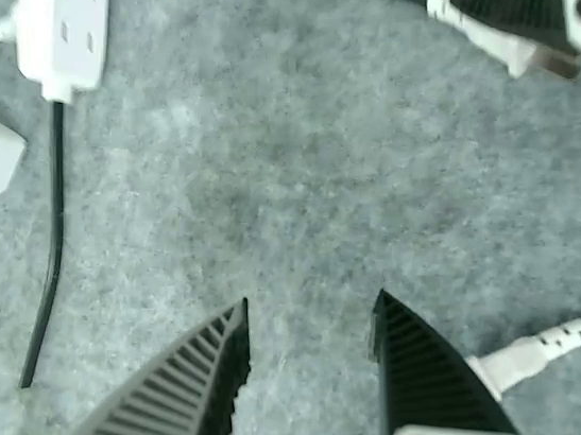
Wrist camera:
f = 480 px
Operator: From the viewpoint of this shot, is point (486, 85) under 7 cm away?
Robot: No
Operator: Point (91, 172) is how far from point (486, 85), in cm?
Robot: Around 16.6 cm.
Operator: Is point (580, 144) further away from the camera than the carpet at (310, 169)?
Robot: No
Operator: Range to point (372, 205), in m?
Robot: Roughly 0.172 m.
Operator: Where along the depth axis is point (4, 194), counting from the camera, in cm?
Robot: I'd estimate 23.5 cm.
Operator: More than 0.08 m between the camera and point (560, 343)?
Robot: Yes
